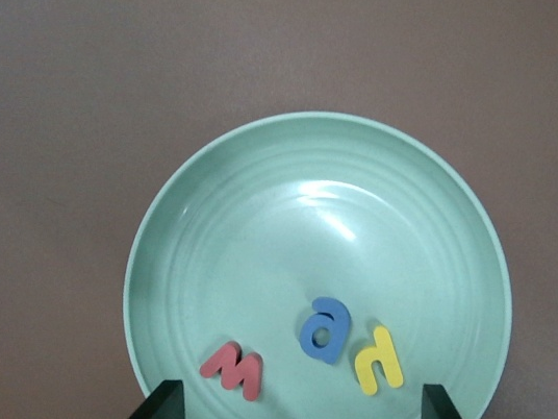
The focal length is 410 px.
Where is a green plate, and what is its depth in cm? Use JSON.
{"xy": [303, 206], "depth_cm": 22.9}
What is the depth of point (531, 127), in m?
0.221
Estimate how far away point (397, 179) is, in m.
0.219
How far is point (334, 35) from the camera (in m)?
0.233
